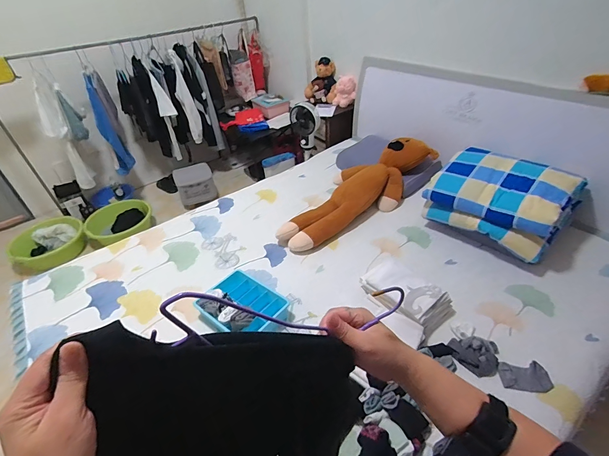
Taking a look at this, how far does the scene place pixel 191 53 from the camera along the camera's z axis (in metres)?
2.444

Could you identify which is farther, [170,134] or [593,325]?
[170,134]

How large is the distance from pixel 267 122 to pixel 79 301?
183.9cm

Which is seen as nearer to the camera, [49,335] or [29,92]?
[49,335]

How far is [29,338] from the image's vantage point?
47.99 inches

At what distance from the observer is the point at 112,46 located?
7.337 ft

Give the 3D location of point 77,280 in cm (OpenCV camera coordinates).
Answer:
(-99.7, 23.2, 145.1)

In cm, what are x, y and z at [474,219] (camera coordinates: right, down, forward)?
(71.2, -3.6, 137.4)

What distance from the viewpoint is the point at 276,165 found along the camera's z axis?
2551mm

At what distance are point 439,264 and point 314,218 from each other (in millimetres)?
601

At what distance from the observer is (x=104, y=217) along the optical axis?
2326mm

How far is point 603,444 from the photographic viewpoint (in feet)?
4.876

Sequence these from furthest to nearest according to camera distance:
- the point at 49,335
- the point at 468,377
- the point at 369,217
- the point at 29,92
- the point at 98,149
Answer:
1. the point at 98,149
2. the point at 29,92
3. the point at 369,217
4. the point at 49,335
5. the point at 468,377

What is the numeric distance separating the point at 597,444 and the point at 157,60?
3376mm

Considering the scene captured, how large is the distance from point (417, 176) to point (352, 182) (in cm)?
38.2

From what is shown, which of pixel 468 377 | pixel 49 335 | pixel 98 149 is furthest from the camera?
pixel 98 149

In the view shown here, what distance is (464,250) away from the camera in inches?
57.04

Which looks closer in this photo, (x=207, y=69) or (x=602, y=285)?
(x=602, y=285)

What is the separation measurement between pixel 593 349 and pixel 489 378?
384mm

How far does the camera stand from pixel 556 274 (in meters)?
1.282

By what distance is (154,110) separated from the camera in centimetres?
236.2

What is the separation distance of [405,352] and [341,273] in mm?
1056

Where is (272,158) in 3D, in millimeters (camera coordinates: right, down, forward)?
(-244, -535, 2537)
